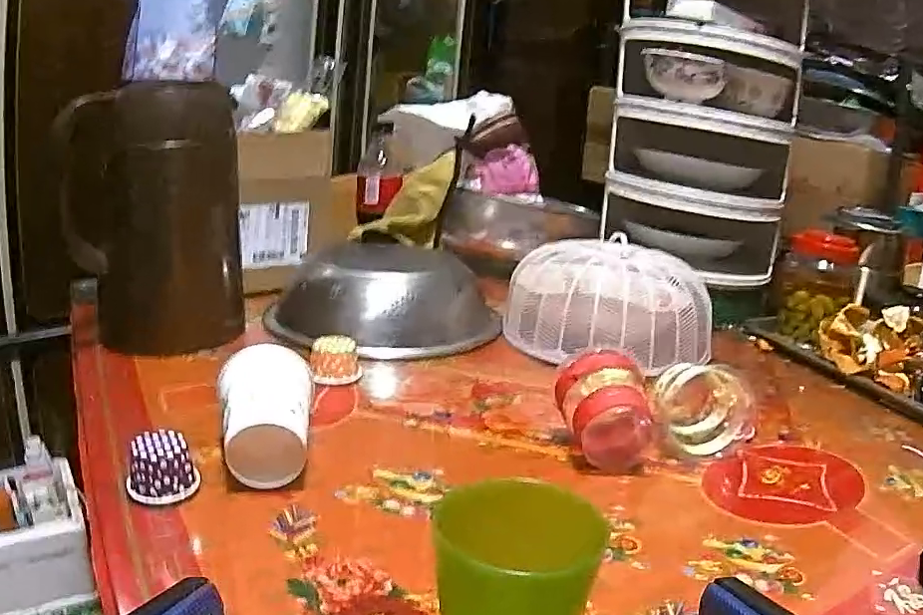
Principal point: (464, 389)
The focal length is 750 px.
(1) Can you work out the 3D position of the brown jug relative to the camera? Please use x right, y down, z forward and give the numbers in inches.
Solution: -10.9, -7.1, 24.6
